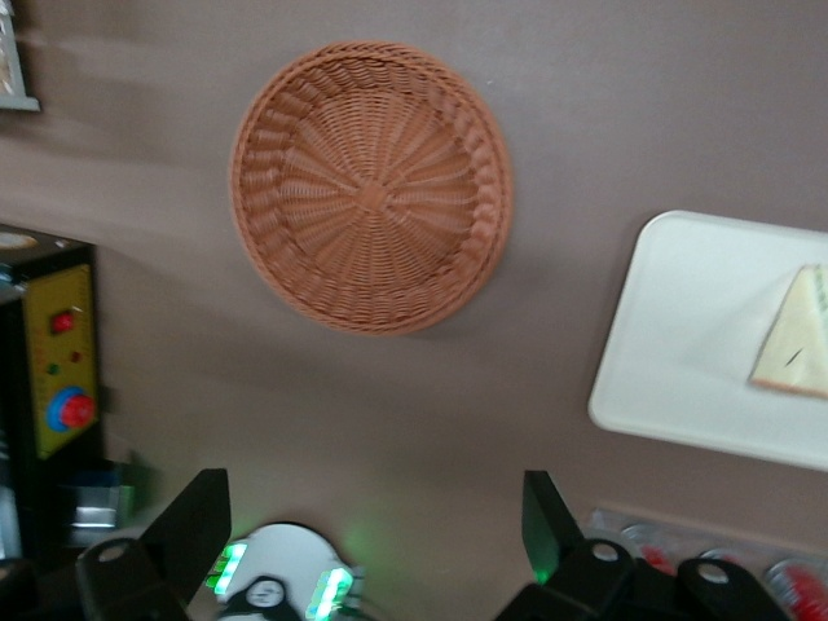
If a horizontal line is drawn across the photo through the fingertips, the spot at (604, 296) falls above it.
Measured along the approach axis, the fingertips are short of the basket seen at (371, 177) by 414mm.
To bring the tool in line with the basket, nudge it left.
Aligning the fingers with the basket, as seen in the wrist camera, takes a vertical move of 138mm up.
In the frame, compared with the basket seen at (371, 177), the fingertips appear lower.
